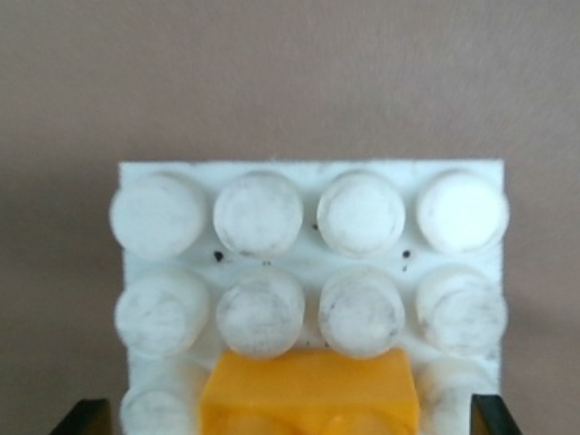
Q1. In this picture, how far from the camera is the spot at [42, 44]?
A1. Maybe 20.2 centimeters.

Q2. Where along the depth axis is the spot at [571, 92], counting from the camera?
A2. 19.1 centimeters or so.

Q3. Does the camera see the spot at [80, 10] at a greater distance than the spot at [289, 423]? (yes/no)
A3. yes

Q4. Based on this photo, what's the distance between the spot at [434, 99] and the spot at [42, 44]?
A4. ~13.1 centimeters

